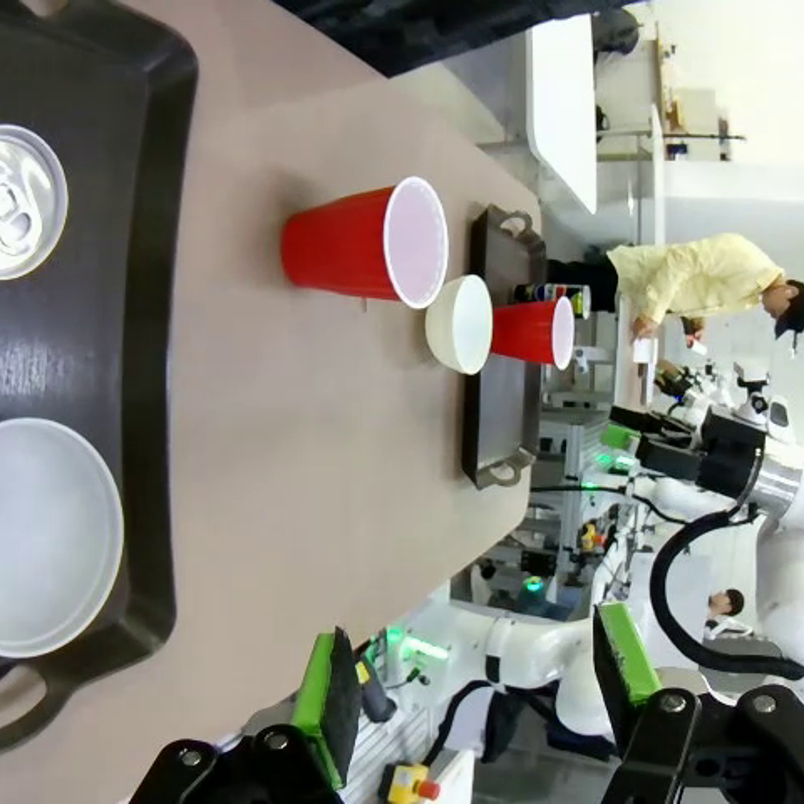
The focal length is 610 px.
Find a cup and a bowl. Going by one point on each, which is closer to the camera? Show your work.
Cup: pixel (374, 243), depth: about 40.0 cm
Bowl: pixel (20, 520), depth: about 26.7 cm
Depths: 26.7 < 40.0
Closer to the camera: bowl
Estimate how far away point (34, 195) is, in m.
0.163
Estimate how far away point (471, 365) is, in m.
0.694
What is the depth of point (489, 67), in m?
2.747
